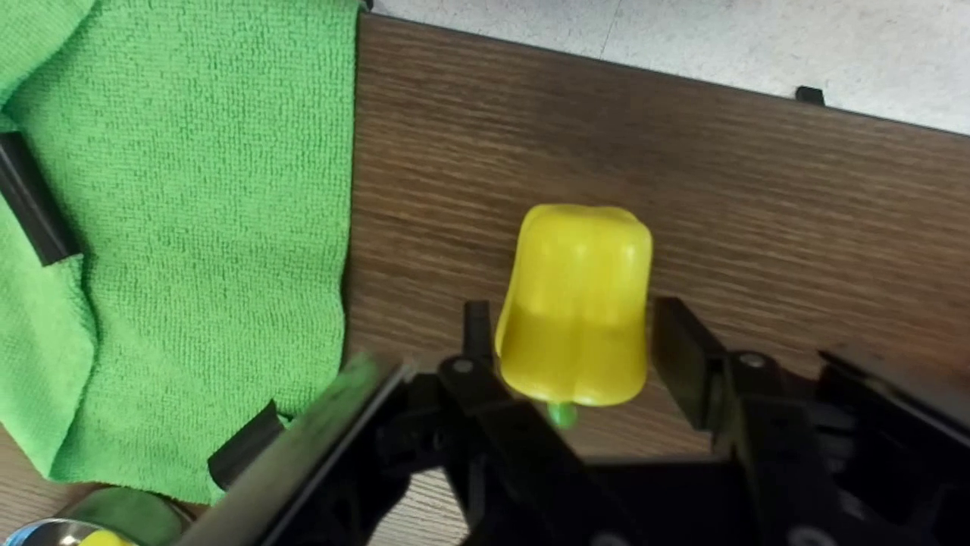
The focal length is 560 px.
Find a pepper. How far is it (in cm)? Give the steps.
Position in the image: (579, 280)
Edge pixels: (500, 312), (646, 319)
Size in pixels = sqrt((646 - 500)^2 + (319 - 312)^2) = 146 px
Physical size ≈ 4.3 cm
Distance = focal length * physical size / size in pixels = 560 * 4.3 / 146 = 16.5 cm
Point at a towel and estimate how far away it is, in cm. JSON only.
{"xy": [211, 189], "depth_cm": 21.3}
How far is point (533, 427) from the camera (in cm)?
9.4
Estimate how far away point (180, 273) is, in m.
0.224
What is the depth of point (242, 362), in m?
0.234
